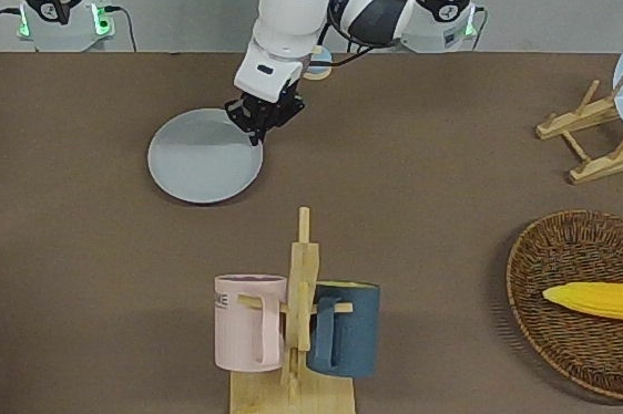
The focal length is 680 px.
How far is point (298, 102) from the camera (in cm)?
106.3
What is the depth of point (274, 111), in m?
1.040
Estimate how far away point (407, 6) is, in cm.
89.4
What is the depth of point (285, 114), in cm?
107.2
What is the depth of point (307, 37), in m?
0.894
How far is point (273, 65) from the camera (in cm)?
92.0
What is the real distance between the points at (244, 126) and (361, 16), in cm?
26.4
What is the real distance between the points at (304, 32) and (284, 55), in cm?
4.6
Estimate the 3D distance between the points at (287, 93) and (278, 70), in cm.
7.3
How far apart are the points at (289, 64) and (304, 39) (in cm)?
4.4
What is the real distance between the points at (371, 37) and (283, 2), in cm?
13.8
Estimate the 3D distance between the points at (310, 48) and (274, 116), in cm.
16.2
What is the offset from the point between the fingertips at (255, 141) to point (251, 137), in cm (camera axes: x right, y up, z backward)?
-0.7, 0.4, 2.3
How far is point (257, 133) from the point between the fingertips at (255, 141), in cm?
3.7
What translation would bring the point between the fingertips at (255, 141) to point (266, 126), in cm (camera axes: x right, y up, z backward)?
1.8, 2.1, 4.3
